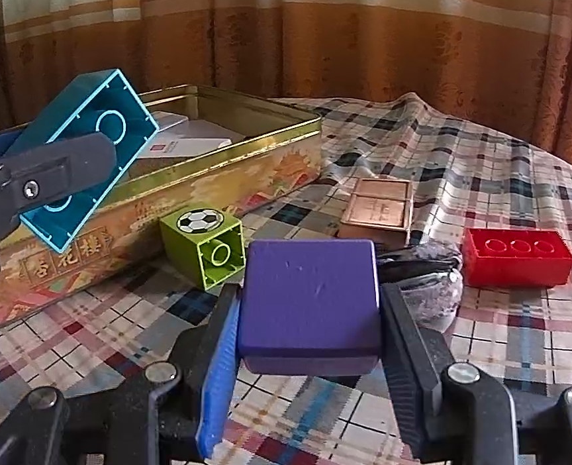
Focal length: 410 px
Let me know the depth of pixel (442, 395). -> 0.075 meters
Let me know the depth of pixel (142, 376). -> 0.080 meters
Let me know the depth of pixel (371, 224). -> 0.240 meters
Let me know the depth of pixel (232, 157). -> 0.256 meters
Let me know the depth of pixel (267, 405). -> 0.155 meters
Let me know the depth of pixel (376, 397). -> 0.155 meters
